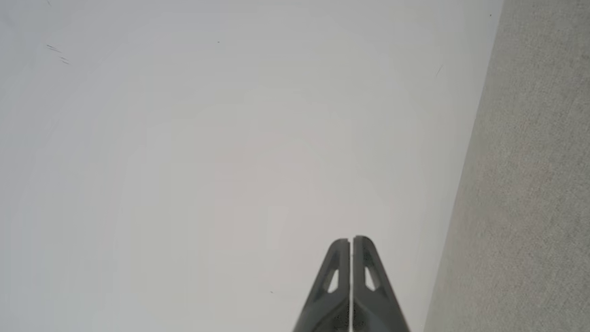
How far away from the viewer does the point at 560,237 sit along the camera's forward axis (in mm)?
187

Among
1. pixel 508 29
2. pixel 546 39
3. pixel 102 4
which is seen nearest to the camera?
pixel 546 39

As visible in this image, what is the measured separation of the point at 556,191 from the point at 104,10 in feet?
1.781

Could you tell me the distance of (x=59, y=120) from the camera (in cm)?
53.1

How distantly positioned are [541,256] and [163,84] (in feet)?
1.614

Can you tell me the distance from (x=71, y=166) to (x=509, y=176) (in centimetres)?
59.9

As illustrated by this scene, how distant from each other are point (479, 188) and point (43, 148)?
0.611 meters

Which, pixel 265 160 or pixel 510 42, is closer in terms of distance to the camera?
pixel 510 42

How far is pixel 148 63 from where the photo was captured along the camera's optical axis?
0.495 meters

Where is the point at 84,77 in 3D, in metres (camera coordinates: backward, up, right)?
(-0.504, 0.120, -0.285)

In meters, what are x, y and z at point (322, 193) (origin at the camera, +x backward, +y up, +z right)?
(-0.549, -0.046, 0.046)

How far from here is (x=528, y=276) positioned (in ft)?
0.715

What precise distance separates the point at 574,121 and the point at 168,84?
0.478 metres

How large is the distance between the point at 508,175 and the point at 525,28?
124 millimetres

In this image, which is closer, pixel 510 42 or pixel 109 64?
pixel 510 42

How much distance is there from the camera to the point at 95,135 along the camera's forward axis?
0.536 meters

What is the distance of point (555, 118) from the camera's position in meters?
0.203

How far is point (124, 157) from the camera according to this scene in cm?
54.7

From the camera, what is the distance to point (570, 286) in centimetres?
17.4

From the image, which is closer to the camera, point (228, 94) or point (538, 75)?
point (538, 75)

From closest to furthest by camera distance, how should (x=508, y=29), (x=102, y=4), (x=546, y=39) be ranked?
(x=546, y=39) → (x=508, y=29) → (x=102, y=4)

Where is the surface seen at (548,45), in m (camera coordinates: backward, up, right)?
(-0.222, 0.088, 0.183)

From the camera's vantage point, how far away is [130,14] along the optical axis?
0.475m
